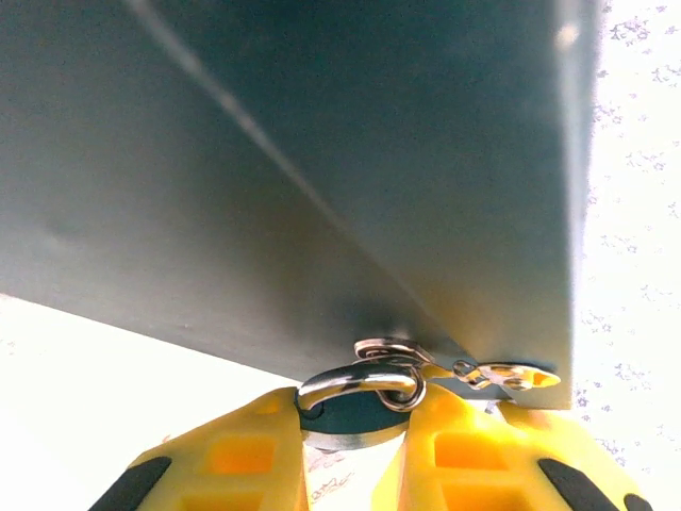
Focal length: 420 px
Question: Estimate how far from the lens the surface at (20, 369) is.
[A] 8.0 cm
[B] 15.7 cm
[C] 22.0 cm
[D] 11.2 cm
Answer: [D]

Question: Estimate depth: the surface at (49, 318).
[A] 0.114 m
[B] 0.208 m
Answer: [A]

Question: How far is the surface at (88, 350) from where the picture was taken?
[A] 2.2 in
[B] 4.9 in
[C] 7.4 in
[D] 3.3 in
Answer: [B]

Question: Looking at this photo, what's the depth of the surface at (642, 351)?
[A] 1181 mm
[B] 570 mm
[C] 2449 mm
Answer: [B]

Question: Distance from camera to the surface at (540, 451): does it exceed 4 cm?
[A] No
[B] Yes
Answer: [B]

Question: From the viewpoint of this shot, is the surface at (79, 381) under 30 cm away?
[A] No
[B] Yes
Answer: [B]

